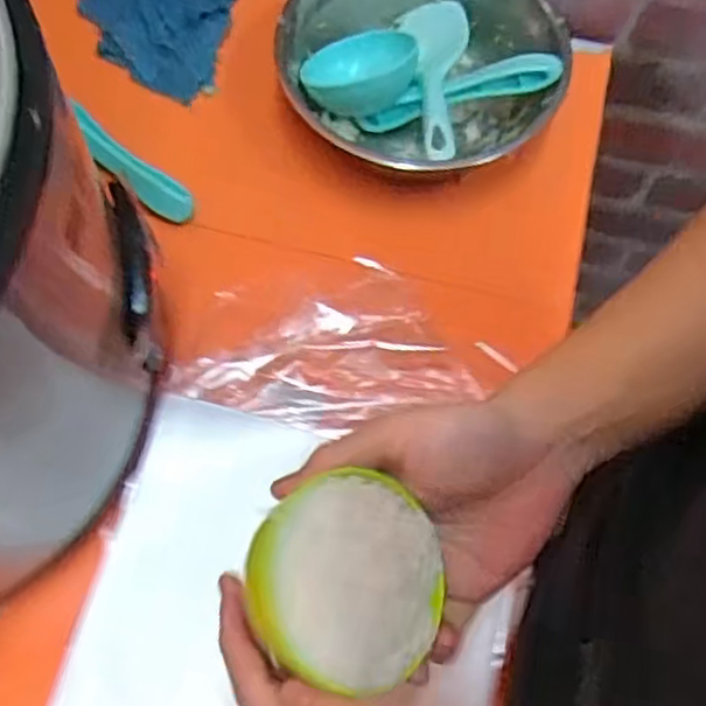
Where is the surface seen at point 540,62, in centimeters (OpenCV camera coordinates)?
(14.9, -23.2, 66.7)

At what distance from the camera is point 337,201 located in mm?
700

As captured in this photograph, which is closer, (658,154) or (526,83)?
(526,83)

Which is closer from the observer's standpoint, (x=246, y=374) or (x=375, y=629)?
(x=375, y=629)

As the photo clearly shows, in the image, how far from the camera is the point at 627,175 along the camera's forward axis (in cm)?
95.6

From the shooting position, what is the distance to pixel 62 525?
53.7 cm

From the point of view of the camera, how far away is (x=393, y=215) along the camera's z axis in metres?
0.706

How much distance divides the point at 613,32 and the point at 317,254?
1.213ft

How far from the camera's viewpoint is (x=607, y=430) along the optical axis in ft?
1.235

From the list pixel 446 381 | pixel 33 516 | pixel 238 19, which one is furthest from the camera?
pixel 238 19

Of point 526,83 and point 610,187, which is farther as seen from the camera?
point 610,187

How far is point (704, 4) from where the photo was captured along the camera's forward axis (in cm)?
75.0

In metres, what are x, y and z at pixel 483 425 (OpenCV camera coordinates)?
(0.058, 0.032, 0.368)

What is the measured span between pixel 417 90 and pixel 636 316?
0.376 m

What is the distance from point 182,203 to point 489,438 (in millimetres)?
398

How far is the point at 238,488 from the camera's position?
1.999 ft

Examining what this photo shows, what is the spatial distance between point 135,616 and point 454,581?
0.285 meters

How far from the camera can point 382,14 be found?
29.55 inches

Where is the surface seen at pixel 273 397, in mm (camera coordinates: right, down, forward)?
(-60, 33, 617)

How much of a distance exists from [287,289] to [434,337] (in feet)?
0.411

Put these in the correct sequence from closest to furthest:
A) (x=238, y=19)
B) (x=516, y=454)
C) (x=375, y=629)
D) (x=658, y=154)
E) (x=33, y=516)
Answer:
(x=375, y=629), (x=516, y=454), (x=33, y=516), (x=238, y=19), (x=658, y=154)

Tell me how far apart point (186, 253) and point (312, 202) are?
11.8 centimetres

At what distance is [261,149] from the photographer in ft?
2.344
